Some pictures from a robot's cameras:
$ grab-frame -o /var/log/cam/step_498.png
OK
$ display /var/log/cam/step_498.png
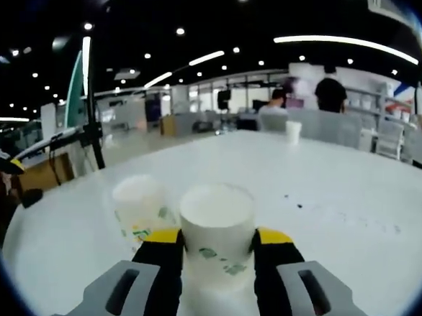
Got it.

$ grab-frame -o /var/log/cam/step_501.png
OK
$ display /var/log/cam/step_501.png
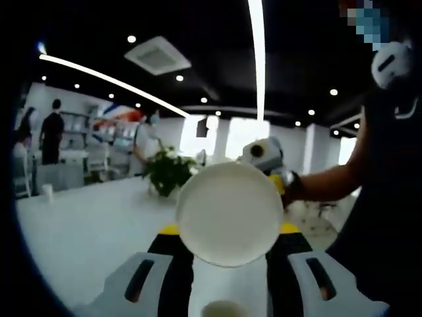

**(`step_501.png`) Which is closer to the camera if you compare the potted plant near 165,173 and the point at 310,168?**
The potted plant near 165,173

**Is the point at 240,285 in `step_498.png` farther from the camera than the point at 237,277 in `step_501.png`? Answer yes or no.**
No

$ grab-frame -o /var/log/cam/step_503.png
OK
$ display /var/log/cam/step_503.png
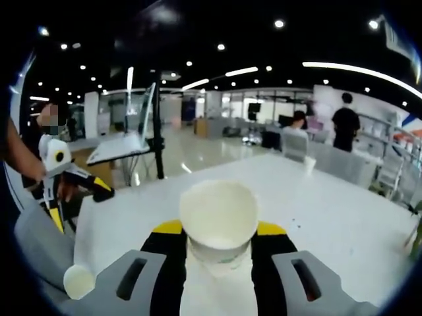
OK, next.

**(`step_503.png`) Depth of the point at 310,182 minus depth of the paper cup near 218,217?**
491 mm

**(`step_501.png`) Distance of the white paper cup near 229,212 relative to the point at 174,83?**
4321 mm

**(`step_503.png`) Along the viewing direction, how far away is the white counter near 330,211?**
366 mm

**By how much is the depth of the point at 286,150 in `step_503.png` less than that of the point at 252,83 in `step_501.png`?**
1020 mm

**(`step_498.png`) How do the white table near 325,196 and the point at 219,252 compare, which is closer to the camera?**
The point at 219,252

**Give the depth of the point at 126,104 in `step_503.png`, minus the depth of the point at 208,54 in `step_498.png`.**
1354 mm

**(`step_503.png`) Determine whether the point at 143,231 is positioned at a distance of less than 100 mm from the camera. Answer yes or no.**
No

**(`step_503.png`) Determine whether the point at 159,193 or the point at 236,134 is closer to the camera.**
The point at 159,193

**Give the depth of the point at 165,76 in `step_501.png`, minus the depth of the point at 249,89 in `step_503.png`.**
-2277 mm

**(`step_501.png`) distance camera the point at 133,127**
4484 mm

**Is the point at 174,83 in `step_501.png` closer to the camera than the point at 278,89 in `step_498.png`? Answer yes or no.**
No

